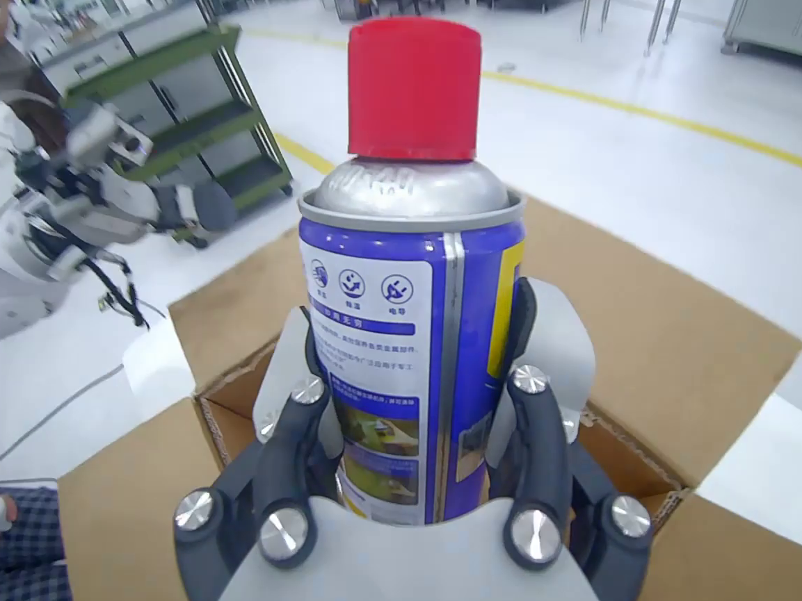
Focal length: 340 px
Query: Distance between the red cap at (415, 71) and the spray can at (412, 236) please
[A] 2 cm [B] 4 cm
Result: B
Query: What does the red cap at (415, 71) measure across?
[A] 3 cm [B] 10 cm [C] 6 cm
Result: A
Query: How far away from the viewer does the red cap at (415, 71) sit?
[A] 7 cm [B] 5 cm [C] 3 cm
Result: A
